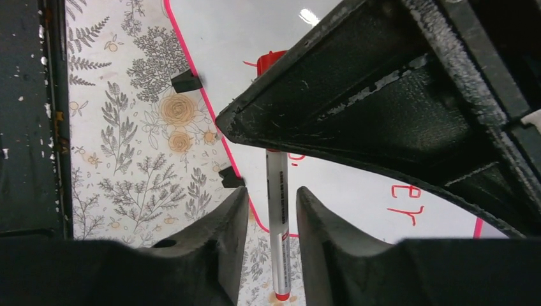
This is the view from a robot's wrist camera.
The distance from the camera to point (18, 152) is 279 millimeters.
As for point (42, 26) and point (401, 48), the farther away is point (42, 26).
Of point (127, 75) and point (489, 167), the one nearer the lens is point (489, 167).
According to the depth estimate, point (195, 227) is 89 millimeters from the camera.
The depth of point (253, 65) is 269 millimeters.
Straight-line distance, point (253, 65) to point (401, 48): 211 millimeters.
